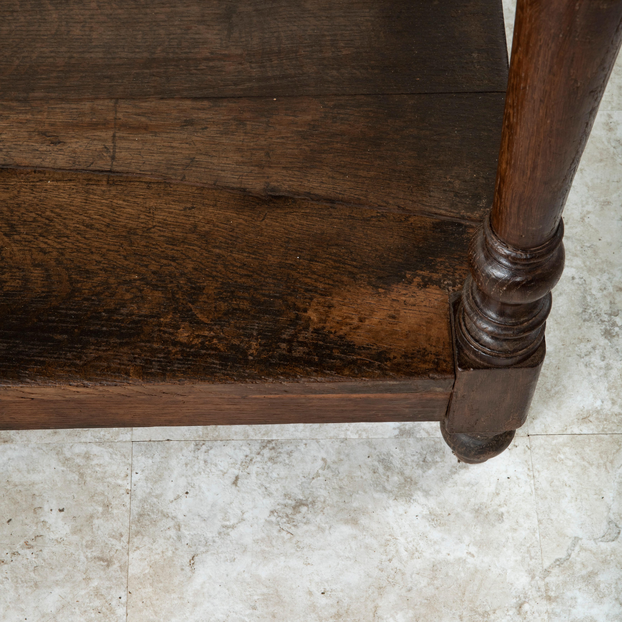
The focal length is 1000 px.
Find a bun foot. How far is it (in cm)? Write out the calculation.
Pixel: (476, 445)
Endpoints: (447, 444), (509, 445)
Size in pixels = √((509 - 447)² + (445 - 444)²) = 62 px
Actual size ≈ 5.7 cm
Distance from the camera = focal length · actual size / size in pixels = 1000 · 5.7 / 62 = 91.9 cm
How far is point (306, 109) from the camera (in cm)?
91.3
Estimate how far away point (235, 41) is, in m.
0.96
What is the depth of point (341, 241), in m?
0.83
